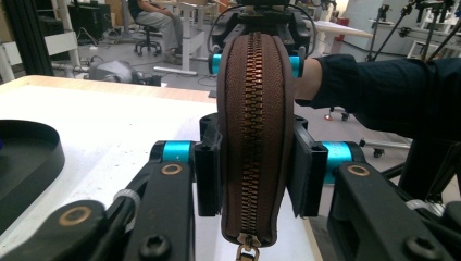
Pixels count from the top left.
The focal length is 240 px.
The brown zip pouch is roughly 25mm across.
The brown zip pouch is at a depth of 85mm.
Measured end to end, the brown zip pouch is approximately 87mm.
